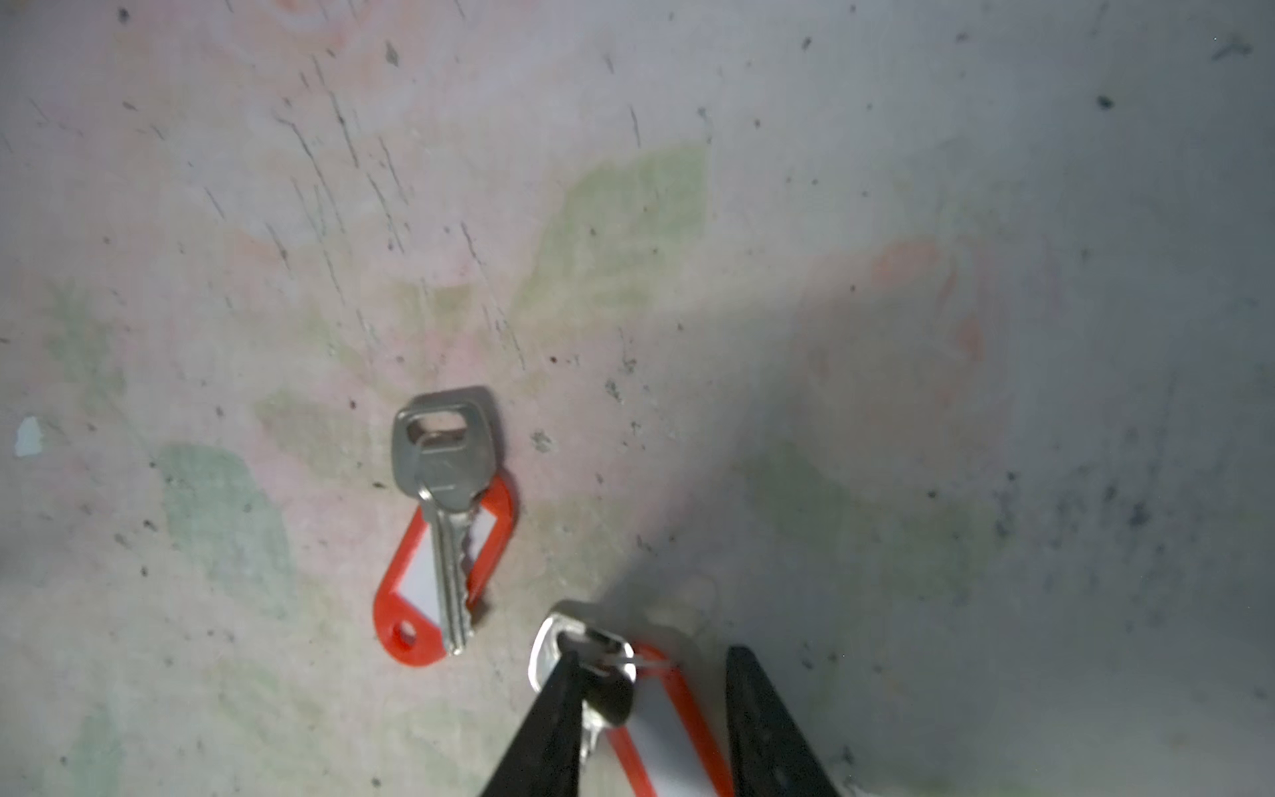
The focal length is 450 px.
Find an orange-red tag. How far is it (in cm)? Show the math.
Position in the image: (666, 745)
Endpoints: (621, 763), (705, 722)
Apparent size = sqrt((705 - 621)**2 + (763 - 722)**2) = 93 px
True size ~ 2.2 cm
Distance from the camera = focal length * true size / apparent size = 450 * 2.2 / 93 = 10.6 cm
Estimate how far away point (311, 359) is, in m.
0.108
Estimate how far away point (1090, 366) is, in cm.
8.4
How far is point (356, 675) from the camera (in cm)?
11.1
